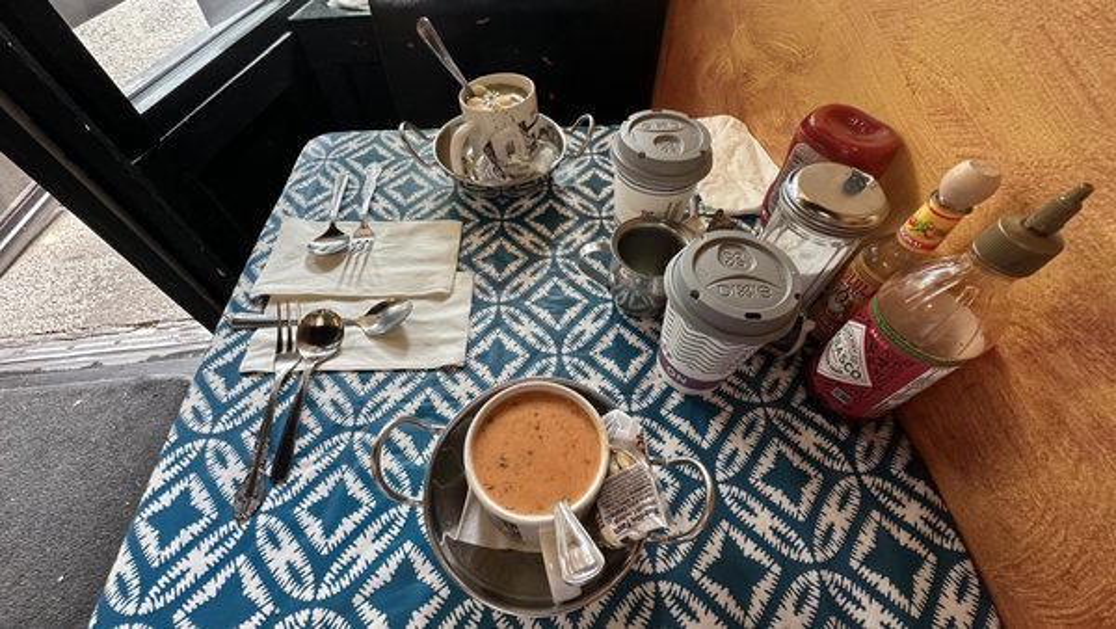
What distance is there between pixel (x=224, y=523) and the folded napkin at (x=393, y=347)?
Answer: Pixel (x=224, y=523) and the folded napkin at (x=393, y=347) are 172 mm apart.
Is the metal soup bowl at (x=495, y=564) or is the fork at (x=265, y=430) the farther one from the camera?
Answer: Comparing the fork at (x=265, y=430) and the metal soup bowl at (x=495, y=564), the more distant object is the fork.
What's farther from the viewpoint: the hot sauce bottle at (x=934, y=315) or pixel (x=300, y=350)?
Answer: Between pixel (x=300, y=350) and the hot sauce bottle at (x=934, y=315), the one that lies farther from the camera is pixel (x=300, y=350).
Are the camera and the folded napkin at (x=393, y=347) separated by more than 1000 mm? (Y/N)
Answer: N
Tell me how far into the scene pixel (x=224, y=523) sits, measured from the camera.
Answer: The photo places pixel (x=224, y=523) at a depth of 401 mm.
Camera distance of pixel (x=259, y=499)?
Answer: Relative to the camera, pixel (x=259, y=499) sits at a depth of 411 mm.
